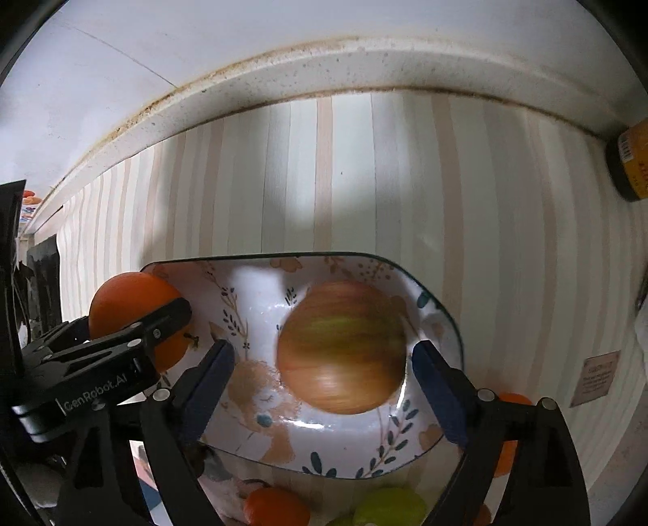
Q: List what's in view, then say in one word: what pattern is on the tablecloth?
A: Striped
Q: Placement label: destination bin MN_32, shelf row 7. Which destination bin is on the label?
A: Bin MN_32
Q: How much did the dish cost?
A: I can't tell the dish's price from the photo.
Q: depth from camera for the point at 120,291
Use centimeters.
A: 13.2
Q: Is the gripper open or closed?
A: The gripper is open.
